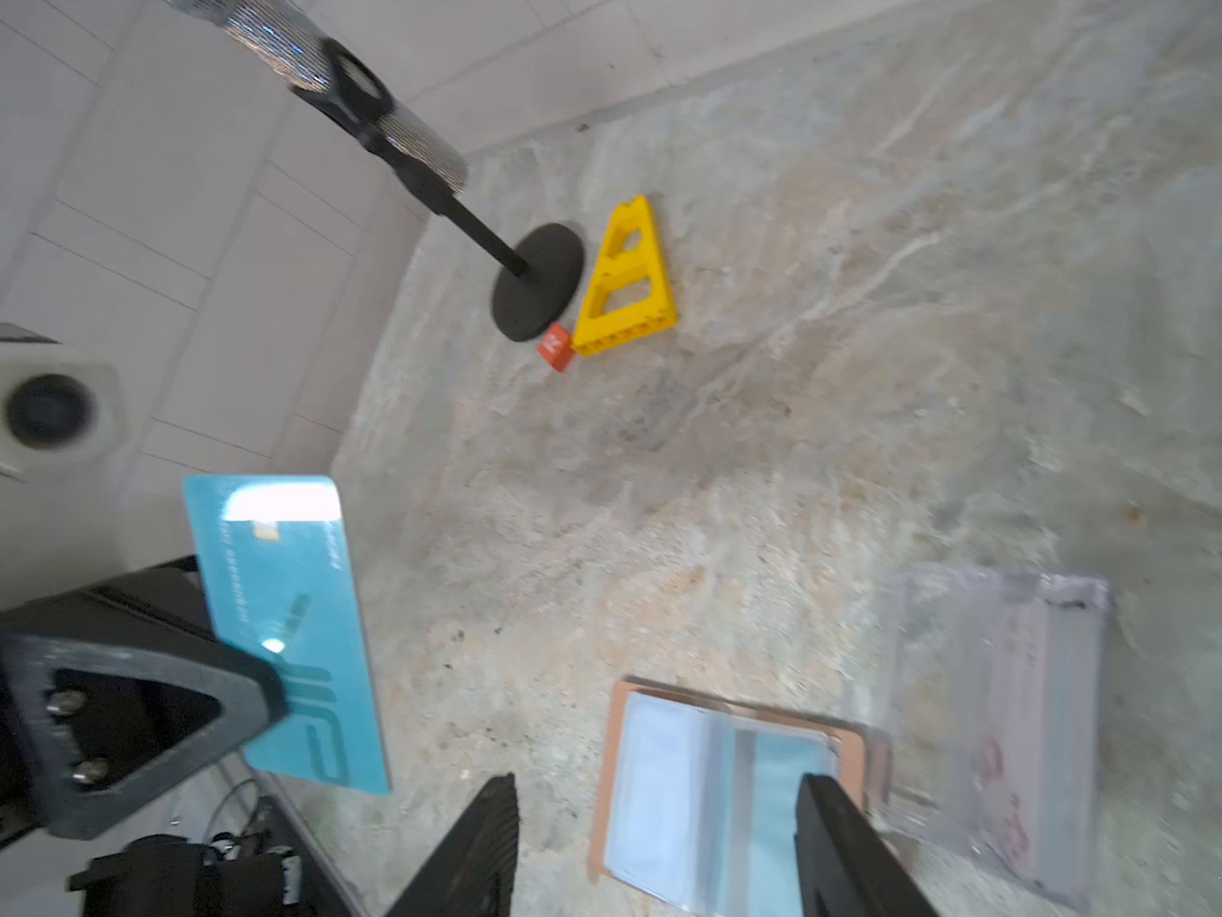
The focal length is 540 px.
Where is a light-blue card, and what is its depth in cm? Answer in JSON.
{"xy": [266, 523], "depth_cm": 14.7}
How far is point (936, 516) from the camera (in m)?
0.290
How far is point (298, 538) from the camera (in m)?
0.147
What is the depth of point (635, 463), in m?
0.420
